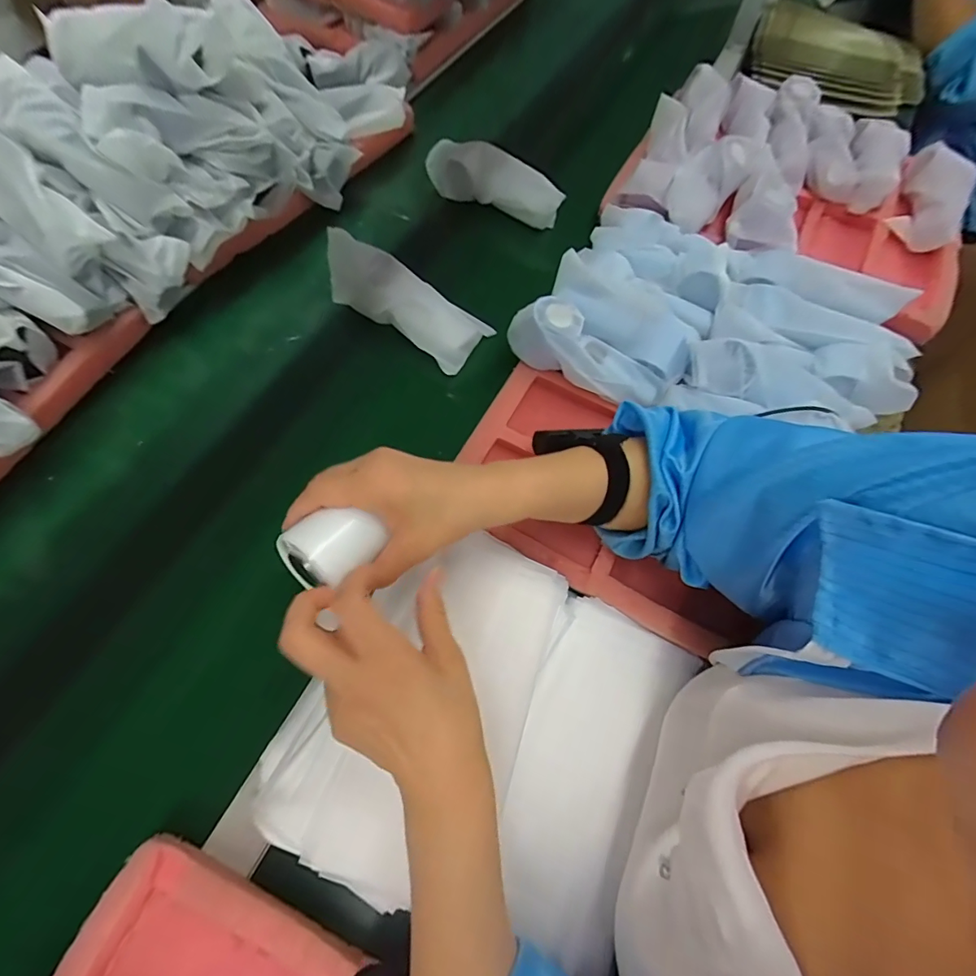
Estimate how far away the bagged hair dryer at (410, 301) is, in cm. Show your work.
Opposite edges: (327, 229), (492, 336)
True size ≈ 22.4 cm
Size in pixels = √((492 − 327)² + (336 − 229)²) = 197 px
Focal length ≈ 460 px
Depth = focal length × true size / size in pixels = 460 × 22.4 / 197 = 52.3 cm
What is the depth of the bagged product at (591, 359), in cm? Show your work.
Opposite edges: (511, 320), (662, 386)
True size ≈ 16.9 cm
Size in pixels = √((662 − 511)² + (386 − 320)²) = 165 px
Depth = focal length × true size / size in pixels = 460 × 16.9 / 165 = 47.1 cm
